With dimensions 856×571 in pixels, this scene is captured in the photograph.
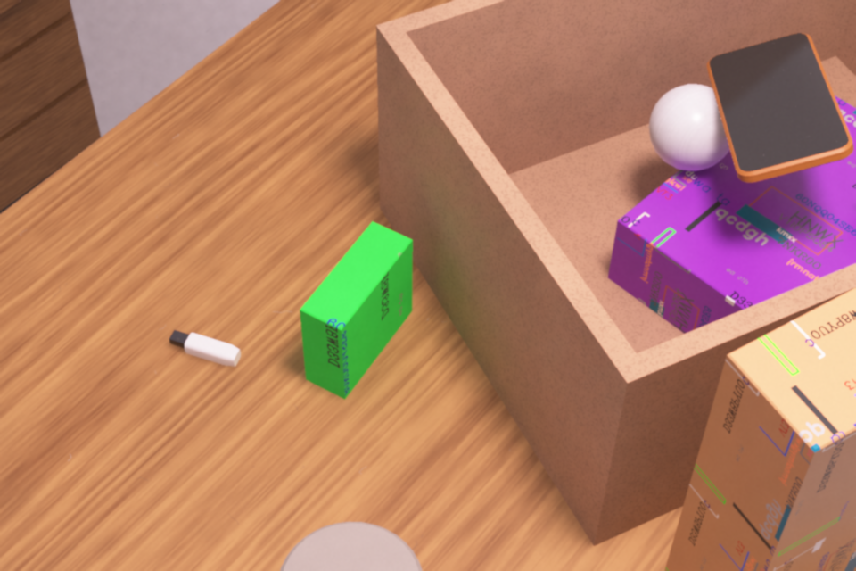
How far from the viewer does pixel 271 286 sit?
99.9 cm

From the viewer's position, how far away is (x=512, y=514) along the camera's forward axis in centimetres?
89.1

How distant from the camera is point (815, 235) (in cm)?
94.9

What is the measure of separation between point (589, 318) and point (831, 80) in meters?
0.46

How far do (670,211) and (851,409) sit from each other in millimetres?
365

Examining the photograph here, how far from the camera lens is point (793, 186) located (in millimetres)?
976

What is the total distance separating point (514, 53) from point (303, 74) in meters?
0.22

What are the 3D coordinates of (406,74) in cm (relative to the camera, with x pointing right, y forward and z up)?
(-1.3, 89.2, 12.8)

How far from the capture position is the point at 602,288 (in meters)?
1.00

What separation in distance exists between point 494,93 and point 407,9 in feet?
0.72

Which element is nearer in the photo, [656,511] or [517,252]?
[517,252]

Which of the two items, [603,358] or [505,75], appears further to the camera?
[505,75]

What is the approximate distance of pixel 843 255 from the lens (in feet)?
3.08

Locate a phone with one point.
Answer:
(777, 108)

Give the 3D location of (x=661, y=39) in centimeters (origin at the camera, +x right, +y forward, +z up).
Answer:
(16.3, 103.0, 17.2)

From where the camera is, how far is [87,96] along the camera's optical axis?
199.5cm

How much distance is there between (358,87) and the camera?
1121 millimetres

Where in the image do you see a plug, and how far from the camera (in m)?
(206, 348), 0.952 m

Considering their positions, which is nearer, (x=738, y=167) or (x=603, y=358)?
(x=603, y=358)
